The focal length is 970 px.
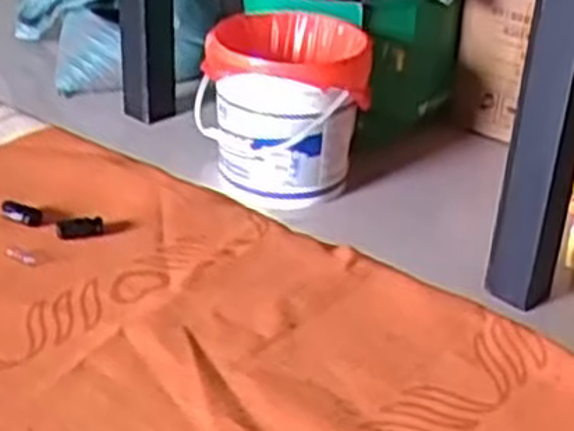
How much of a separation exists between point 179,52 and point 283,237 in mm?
1324

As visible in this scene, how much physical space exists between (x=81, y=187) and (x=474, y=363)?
28.0 cm

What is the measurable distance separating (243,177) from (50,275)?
1101mm

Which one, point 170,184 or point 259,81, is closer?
point 170,184

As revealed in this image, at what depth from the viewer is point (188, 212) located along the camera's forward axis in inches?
23.24

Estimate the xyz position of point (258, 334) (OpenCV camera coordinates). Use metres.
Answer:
(-0.014, 0.060, 0.485)

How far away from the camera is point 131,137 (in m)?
1.903

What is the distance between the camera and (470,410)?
1.460 feet

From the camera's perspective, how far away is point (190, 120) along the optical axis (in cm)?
182.0

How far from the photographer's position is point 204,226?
576 mm

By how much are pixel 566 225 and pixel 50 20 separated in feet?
3.676

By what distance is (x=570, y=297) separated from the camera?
5.595 ft

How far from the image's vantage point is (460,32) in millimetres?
1832

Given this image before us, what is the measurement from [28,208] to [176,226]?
0.091 meters

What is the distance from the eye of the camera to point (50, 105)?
2.077 m

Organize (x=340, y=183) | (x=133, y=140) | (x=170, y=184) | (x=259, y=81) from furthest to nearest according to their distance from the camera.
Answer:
(x=133, y=140) → (x=340, y=183) → (x=259, y=81) → (x=170, y=184)

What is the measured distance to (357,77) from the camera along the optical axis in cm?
156.3

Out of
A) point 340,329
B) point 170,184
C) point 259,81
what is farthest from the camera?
point 259,81

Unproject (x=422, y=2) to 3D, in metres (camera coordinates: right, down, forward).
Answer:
(0.235, -0.369, 1.684)

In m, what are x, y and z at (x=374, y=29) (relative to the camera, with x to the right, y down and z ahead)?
(0.158, -0.335, 1.760)

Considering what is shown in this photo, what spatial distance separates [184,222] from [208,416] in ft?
0.575

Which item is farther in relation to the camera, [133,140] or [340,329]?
[133,140]

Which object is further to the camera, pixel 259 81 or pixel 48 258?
pixel 259 81
